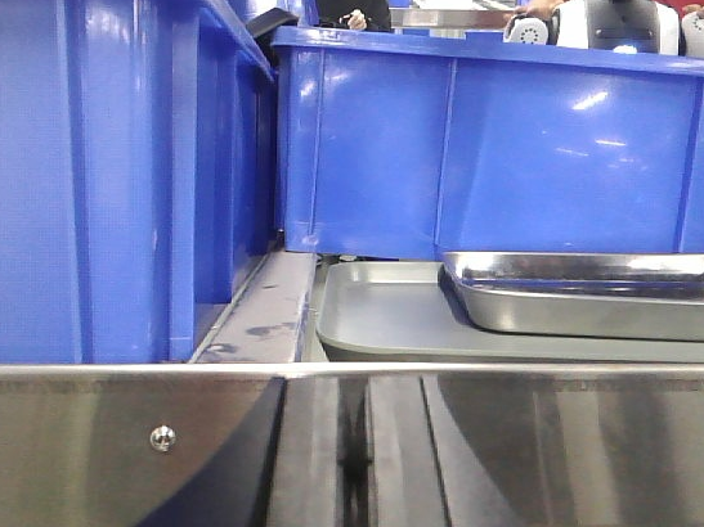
Input: Camera-to-steel rail at (113, 455) range?
A: 10.9 cm
B: 23.8 cm
Output: B
Input: Camera-to-spot at (610, 338) range?
A: 24.4 cm
B: 36.7 cm
Output: B
Input: Camera-to-spot at (41, 375) range?
A: 23.8 cm
B: 50.7 cm
C: 108.1 cm
Output: A
